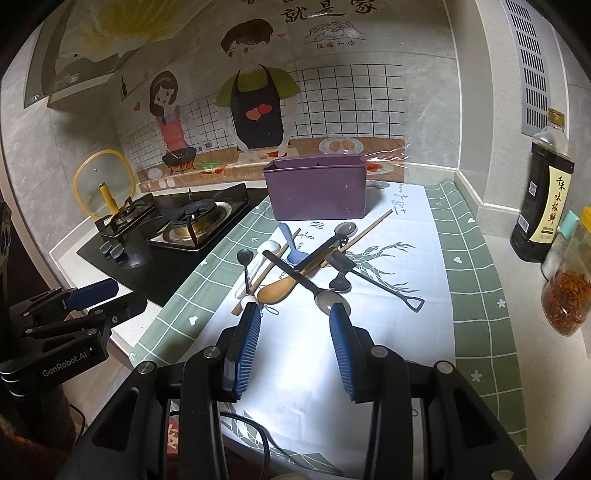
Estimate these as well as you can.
The range from the camera to the white spoon @ (x=272, y=245) is 0.388 m.
In the real scene, the black gas stove @ (x=150, y=245) and the purple bin @ (x=321, y=187) are separated by 0.412 m, point to point.
The purple bin measures 0.179 m across.
